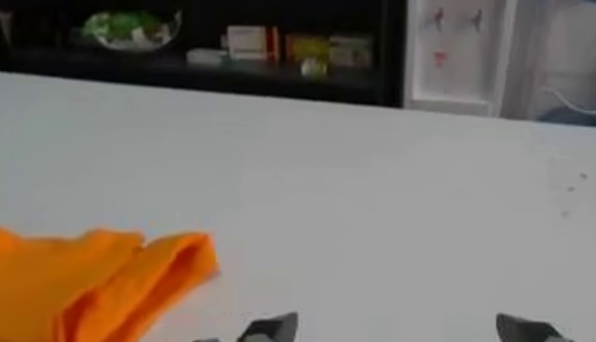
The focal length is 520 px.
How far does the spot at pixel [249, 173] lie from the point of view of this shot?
0.519 meters
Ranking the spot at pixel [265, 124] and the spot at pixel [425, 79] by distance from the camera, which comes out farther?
the spot at pixel [425, 79]
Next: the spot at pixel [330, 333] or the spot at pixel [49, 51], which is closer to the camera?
the spot at pixel [330, 333]
